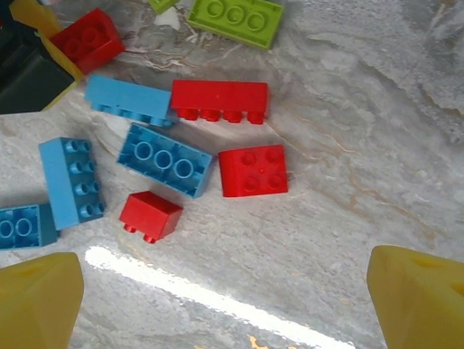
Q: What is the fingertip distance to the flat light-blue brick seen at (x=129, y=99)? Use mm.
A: about 173 mm
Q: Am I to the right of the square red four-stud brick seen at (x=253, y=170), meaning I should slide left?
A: no
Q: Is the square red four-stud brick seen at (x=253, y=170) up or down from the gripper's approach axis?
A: down
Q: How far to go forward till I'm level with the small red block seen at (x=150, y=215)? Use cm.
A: about 11.8 cm
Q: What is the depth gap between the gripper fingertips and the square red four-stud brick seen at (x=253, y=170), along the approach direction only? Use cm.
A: about 13.2 cm
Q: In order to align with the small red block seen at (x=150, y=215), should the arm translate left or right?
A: left
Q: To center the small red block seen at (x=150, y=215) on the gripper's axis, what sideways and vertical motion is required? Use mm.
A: 47 mm left / 77 mm down
